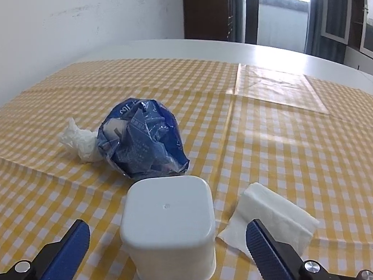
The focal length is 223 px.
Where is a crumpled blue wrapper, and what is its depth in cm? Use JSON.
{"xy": [142, 143], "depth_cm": 21.8}
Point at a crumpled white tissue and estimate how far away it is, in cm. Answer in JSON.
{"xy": [79, 140], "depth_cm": 26.2}
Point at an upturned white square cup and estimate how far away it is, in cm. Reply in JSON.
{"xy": [170, 225], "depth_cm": 12.3}
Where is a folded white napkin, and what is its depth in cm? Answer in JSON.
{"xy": [273, 221], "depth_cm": 16.4}
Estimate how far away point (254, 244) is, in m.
0.105
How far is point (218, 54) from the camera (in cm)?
66.2
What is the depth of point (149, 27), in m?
1.418
